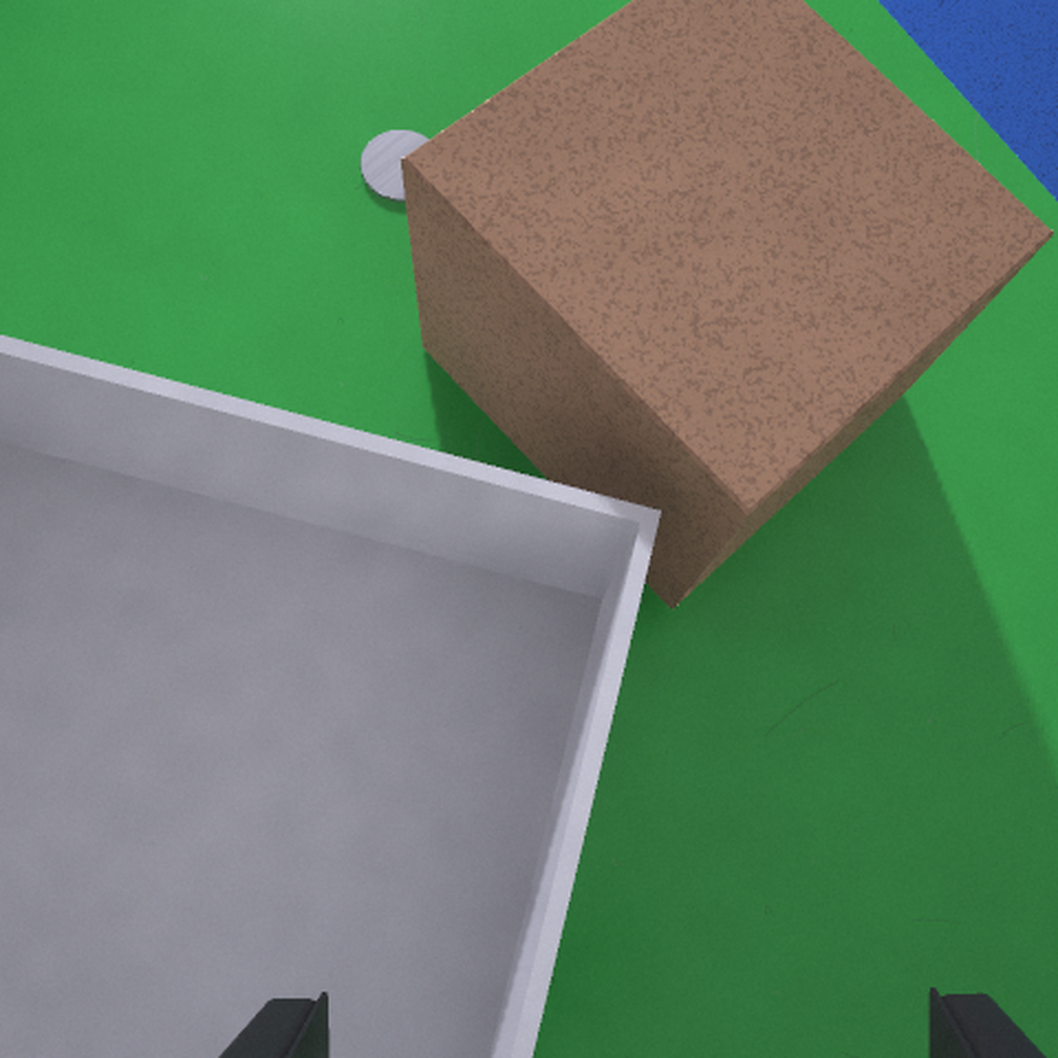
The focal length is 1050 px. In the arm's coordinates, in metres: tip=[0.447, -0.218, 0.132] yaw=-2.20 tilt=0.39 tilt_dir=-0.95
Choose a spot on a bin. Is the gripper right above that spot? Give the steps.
Bin: pixel (239, 717)
Where the gripper would land: (549, 932)
Gap right in the image ≈ -0.074 m
Gap up in the image ≈ 0.050 m
Image right, in the arm's axes = (cos(yaw), sin(yaw)) = (cos(-2.20), sin(-2.20)) = (-0.589, -0.808)
Image up, in the arm's axes = (-sin(yaw), cos(yaw)) = (0.808, -0.589)
Move = gap right × image right + gap up × image up = -0.074 × (-0.589, -0.808) + 0.050 × (0.808, -0.589) = (0.084, 0.030) m
New position = tip + move = (0.447, -0.218) + (0.084, 0.030) = (0.531, -0.188) m
Distance to move = √(0.084² + 0.030²) = 0.089 m
Lined up (within 0.02 m)? 0.089 ≥ 0.02, so no
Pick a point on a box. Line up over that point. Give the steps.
Box: pixel (699, 261)
Where the gripper would land: (549, 932)
Gap right in the image ≈ 0.022 m
Gap up in the image ≈ 0.131 m
Image right, in the arm's axes = (cos(yaw), sin(yaw)) = (cos(-2.20), sin(-2.20)) = (-0.589, -0.808)
Image up, in the arm's axes = (-sin(yaw), cos(yaw)) = (0.808, -0.589)
Move = gap right × image right + gap up × image up = 0.022 × (-0.589, -0.808) + 0.131 × (0.808, -0.589) = (0.093, -0.095) m
New position = tip + move = (0.447, -0.218) + (0.093, -0.095) = (0.540, -0.313) m
Distance to move = √(0.093² + (-0.095)²) = 0.133 m
Lined up before moving (within 0.02 m)? 0.133 ≥ 0.02, so no
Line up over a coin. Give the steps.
Coin: pixel (386, 162)
Where the gripper would land: (549, 932)
Gap right in the image ≈ -0.050 m
Gap up in the image ≈ 0.206 m
Image right, in the arm's axes = (cos(yaw), sin(yaw)) = (cos(-2.20), sin(-2.20)) = (-0.589, -0.808)
Image up, in the arm's axes = (-sin(yaw), cos(yaw)) = (0.808, -0.589)
Move = gap right × image right + gap up × image up = -0.050 × (-0.589, -0.808) + 0.206 × (0.808, -0.589) = (0.196, -0.081) m
New position = tip + move = (0.447, -0.218) + (0.196, -0.081) = (0.643, -0.299) m
Distance to move = √(0.196² + (-0.081)²) = 0.212 m
Lined up before moving (within 0.02 m)? 0.212 ≥ 0.02, so no
